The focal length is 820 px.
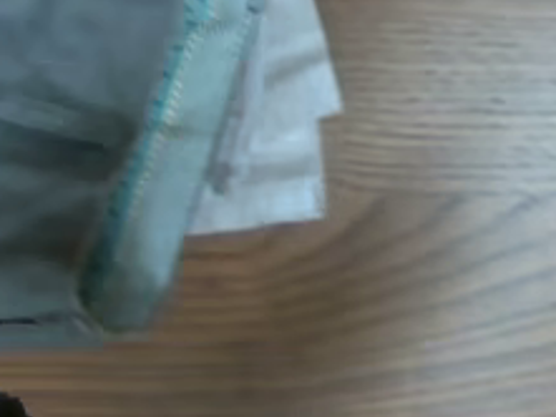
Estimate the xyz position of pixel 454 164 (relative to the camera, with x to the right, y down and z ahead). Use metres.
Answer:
(0.074, -0.018, 0.337)

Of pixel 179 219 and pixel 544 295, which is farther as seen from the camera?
pixel 544 295

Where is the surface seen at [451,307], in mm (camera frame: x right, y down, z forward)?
(74, 42, 342)

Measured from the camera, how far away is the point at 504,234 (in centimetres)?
33.7

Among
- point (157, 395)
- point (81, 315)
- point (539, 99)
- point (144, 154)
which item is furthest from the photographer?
point (157, 395)

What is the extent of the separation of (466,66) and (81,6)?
0.495 feet

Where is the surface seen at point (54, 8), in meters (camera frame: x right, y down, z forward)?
(-0.075, -0.069, 0.292)

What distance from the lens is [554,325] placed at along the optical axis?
337mm

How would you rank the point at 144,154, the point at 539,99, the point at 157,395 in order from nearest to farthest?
the point at 144,154, the point at 539,99, the point at 157,395

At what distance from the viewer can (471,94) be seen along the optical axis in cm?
33.4

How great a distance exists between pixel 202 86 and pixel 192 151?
2.2 cm

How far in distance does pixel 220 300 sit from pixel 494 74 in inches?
5.85

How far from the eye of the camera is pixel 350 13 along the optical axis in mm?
338

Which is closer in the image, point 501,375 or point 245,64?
point 245,64

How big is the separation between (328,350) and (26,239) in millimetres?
144

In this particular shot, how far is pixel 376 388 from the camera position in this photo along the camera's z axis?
1.142 feet

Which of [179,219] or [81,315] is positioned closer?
[81,315]

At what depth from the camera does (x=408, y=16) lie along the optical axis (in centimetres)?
33.5

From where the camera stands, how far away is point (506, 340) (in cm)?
34.0

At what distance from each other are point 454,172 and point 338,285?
68 mm

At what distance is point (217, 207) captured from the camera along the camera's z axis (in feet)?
1.093

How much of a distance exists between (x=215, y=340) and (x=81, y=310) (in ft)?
0.390

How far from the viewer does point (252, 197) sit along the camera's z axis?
0.335 meters
